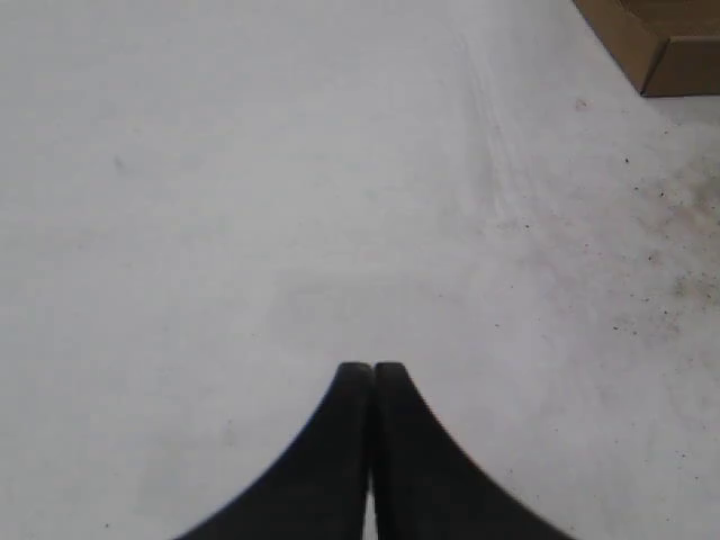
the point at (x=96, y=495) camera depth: 19 centimetres.
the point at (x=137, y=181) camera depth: 30 centimetres.
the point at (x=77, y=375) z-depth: 22 centimetres.
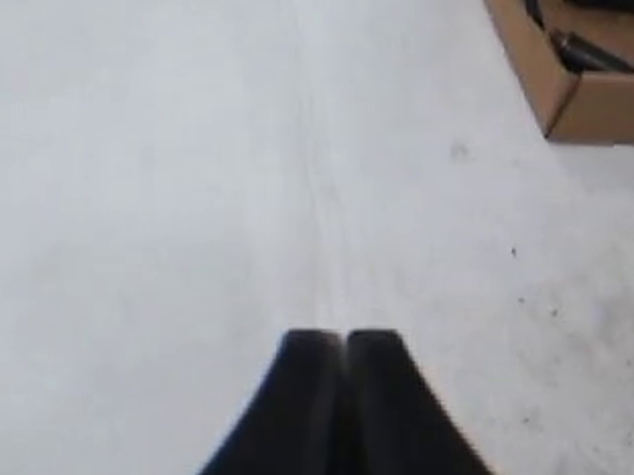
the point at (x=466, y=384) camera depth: 35 centimetres.
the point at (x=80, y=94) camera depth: 40 centimetres.
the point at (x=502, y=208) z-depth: 41 centimetres.
